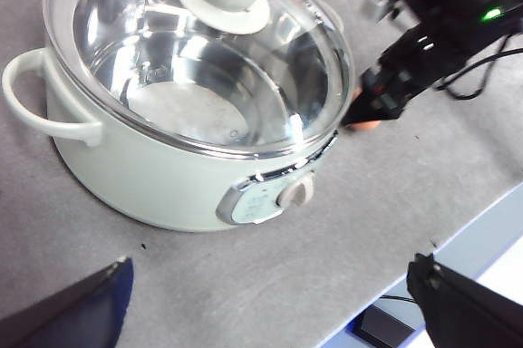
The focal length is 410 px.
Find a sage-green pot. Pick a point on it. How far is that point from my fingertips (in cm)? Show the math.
Where the fingertips would meet: pixel (273, 269), depth: about 13.3 cm
Sage-green pot: pixel (140, 177), depth: about 28.8 cm
Ahead = object depth - fingertip depth = 28.8 - 13.3 = 15.5 cm
Right of the fingertips: about -9.3 cm
Down from the fingertips: about -3.3 cm
Distance = sqrt(ahead^2 + right^2 + down^2) = sqrt(15.5^2 + (-9.3)^2 + (-3.3)^2) = 18.4 cm
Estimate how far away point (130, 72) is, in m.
0.394
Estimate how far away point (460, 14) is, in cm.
35.9
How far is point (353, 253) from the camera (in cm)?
43.1
